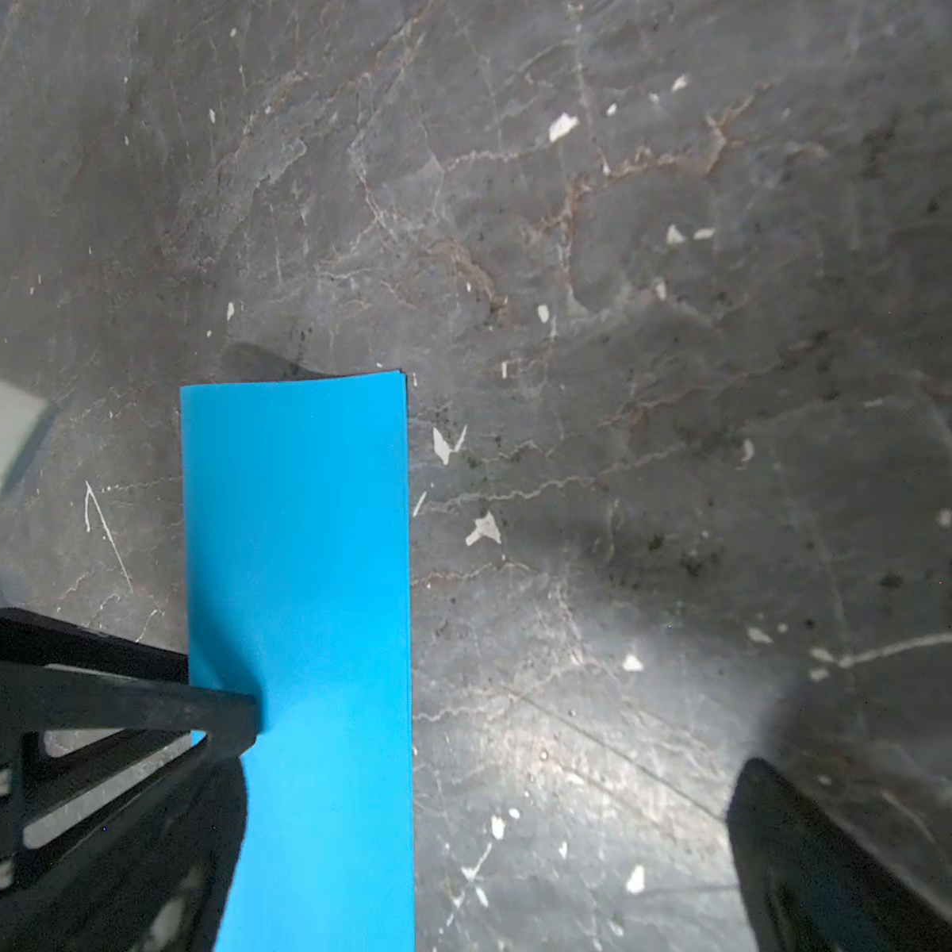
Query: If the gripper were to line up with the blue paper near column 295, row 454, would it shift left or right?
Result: left
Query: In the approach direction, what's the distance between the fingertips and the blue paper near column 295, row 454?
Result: 9.5cm
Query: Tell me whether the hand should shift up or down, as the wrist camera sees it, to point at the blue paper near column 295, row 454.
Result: up
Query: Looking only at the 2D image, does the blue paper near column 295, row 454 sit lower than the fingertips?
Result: no
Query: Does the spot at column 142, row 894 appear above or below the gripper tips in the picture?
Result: below
